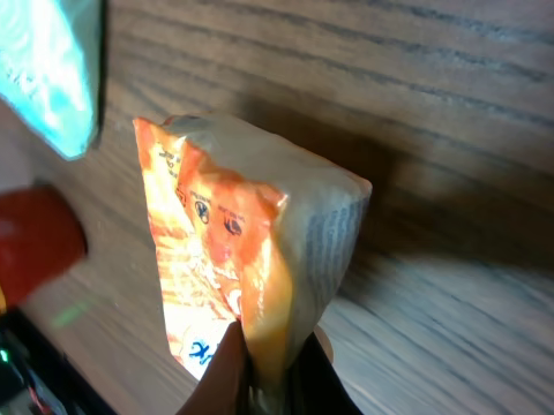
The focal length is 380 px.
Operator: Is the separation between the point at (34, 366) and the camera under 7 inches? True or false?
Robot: false
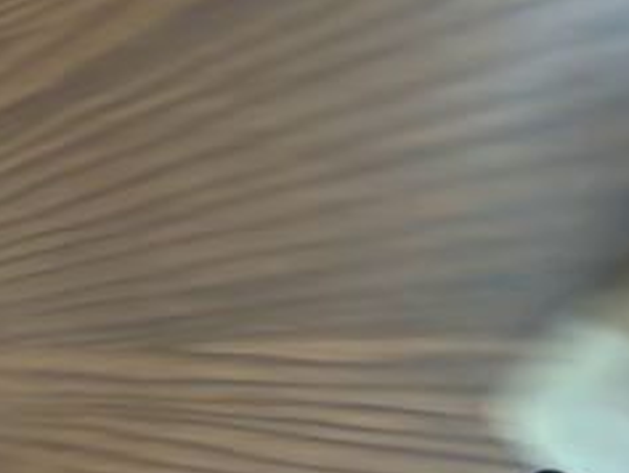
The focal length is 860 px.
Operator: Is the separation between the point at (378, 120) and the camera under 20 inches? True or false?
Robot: true
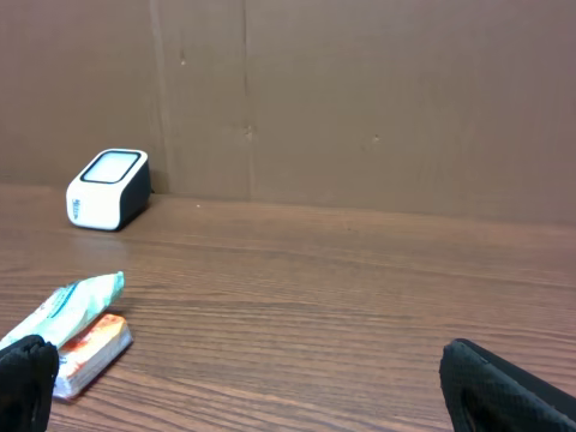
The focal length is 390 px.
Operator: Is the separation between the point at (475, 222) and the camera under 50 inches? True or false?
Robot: true
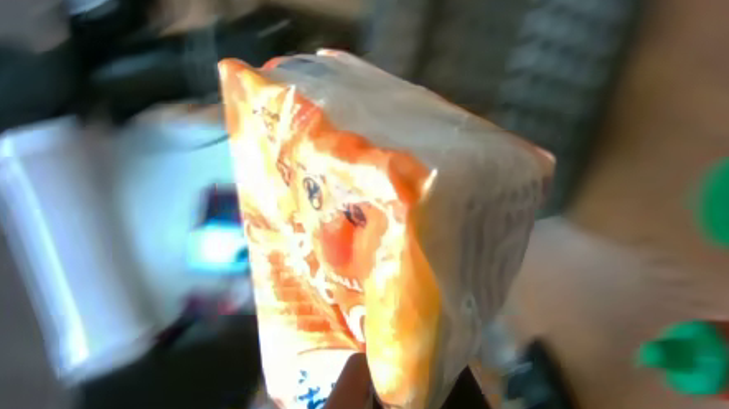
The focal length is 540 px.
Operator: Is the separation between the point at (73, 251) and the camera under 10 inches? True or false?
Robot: false
